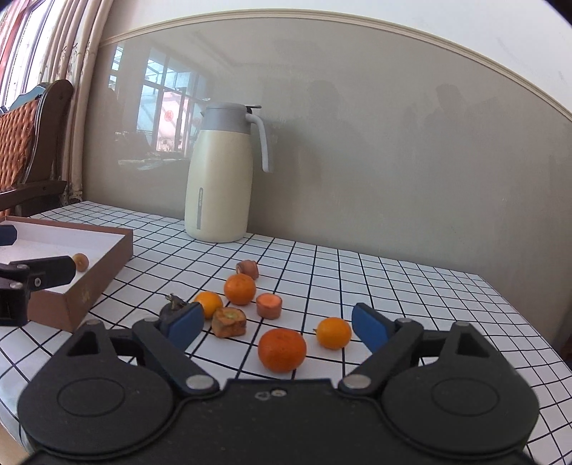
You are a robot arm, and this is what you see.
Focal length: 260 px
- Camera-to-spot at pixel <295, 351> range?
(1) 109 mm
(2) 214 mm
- 2
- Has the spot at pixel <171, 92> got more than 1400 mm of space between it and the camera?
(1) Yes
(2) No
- 2
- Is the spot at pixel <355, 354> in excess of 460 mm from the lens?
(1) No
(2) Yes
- 1
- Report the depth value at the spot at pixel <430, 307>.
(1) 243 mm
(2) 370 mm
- 2
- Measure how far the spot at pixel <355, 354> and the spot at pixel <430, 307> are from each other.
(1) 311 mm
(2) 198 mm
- 2
